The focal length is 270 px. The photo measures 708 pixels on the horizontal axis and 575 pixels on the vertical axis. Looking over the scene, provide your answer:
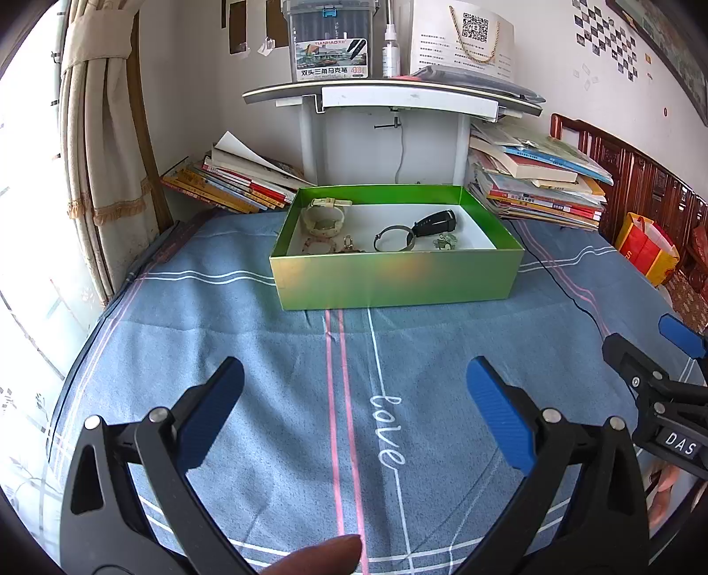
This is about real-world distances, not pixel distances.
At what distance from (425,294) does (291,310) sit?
149mm

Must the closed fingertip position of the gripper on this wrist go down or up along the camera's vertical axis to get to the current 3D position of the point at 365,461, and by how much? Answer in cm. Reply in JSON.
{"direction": "down", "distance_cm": 10.1}

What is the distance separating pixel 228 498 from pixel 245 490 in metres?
0.017

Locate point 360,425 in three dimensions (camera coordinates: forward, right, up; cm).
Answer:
(19.6, 0.5, -11.6)

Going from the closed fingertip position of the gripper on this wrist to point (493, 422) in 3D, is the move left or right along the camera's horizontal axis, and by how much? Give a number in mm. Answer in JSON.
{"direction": "right", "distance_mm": 51}

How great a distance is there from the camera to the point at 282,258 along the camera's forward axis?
25.4 cm

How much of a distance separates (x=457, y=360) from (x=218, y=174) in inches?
19.66

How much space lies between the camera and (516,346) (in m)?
0.244

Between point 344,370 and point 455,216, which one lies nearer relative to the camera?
point 344,370

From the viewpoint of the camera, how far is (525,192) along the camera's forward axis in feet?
1.335

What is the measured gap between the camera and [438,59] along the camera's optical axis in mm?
366

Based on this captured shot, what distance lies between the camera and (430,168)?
62.0 centimetres

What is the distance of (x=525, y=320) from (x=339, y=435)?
0.789ft

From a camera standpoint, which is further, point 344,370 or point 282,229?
point 282,229

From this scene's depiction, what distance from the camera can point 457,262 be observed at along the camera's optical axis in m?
0.262

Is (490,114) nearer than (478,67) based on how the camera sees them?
Yes

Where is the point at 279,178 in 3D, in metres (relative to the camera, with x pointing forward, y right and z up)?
(0.471, -0.139, 0.191)

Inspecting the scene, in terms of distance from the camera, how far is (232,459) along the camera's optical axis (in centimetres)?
16.7

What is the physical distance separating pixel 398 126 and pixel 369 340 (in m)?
0.513

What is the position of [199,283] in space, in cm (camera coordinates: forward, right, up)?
(34.1, -21.8, -0.4)

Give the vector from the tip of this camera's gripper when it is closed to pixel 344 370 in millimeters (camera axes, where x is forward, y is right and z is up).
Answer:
(109, -8, -48)

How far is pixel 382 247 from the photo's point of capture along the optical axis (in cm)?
39.5

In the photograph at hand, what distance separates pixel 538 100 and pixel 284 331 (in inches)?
21.23

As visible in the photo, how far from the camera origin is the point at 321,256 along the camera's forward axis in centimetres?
25.4

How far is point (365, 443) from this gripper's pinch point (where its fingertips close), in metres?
0.105

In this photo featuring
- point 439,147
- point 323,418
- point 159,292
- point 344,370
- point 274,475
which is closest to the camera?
point 274,475

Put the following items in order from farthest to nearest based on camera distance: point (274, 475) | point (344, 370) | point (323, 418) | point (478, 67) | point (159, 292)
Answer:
point (478, 67) > point (159, 292) > point (344, 370) > point (323, 418) > point (274, 475)
